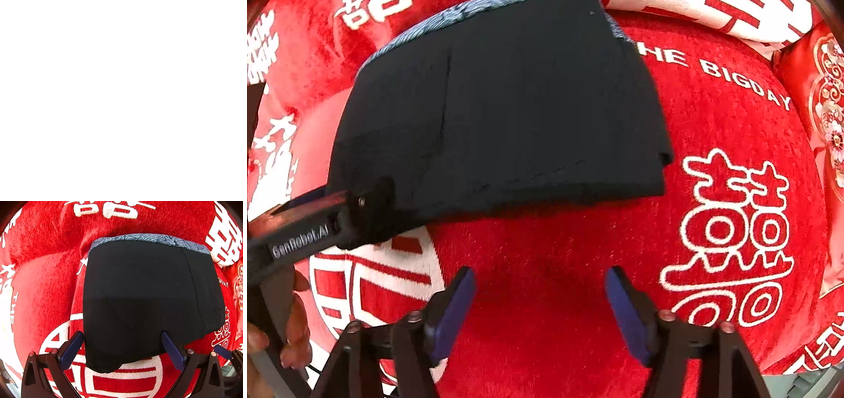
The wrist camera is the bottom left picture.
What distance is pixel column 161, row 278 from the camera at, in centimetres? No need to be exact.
15 cm
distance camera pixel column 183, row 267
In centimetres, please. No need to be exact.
16 cm
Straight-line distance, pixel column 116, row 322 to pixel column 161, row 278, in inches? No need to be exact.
4 in
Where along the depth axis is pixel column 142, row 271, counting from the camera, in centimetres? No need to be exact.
15 cm
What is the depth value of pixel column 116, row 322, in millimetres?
127 mm
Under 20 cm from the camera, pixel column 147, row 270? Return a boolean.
true
